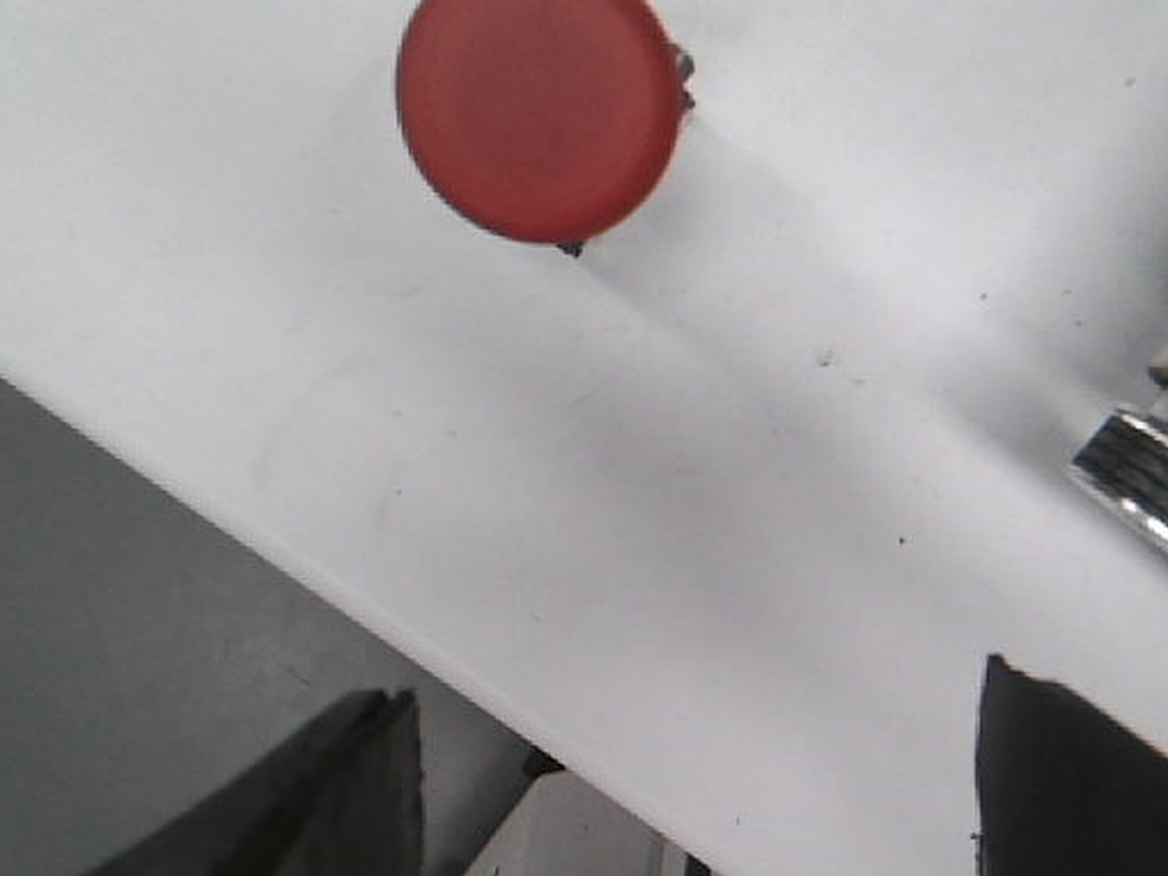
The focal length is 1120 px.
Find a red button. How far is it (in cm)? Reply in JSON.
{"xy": [540, 104], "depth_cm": 15.1}
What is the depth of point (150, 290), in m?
0.228
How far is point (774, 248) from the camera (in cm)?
22.9
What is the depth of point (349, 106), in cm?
22.2
